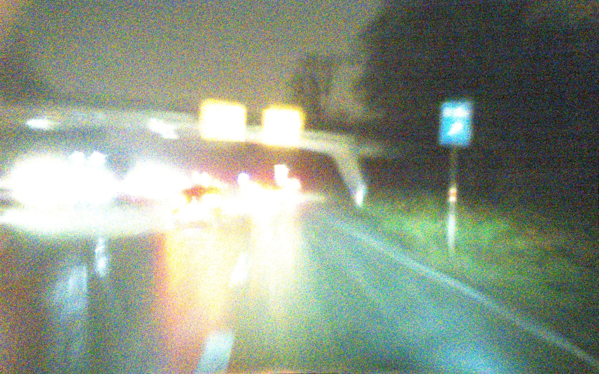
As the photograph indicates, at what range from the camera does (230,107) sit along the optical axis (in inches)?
1743

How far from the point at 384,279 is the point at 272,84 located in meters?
38.8

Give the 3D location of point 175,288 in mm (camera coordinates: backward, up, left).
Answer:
(-7357, -1451, 1881)

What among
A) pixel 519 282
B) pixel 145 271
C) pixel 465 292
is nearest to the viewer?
pixel 465 292

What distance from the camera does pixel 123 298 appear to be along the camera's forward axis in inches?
259

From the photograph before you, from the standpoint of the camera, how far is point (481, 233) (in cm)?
1492

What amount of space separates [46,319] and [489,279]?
6.42 metres

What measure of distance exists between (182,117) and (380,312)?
1536 inches

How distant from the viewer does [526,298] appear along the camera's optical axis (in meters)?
6.92

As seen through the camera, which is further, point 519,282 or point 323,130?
point 323,130

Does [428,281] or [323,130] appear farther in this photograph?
[323,130]

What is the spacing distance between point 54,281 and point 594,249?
389 inches

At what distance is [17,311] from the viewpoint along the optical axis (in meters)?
6.08

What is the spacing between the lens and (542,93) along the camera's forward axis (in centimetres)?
1284

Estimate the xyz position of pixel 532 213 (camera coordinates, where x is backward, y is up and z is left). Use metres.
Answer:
(-14.65, -0.82, -6.62)

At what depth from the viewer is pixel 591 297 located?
6.93m

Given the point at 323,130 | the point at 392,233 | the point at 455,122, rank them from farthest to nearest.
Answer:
the point at 323,130
the point at 392,233
the point at 455,122

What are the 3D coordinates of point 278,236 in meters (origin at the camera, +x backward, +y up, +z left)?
(-46.69, -4.63, 2.38)

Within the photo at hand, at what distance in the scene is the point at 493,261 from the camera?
9999 mm

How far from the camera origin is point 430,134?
1139 centimetres

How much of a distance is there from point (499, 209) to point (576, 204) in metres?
5.87

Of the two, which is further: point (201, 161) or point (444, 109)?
point (201, 161)

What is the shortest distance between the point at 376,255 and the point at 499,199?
21.3ft
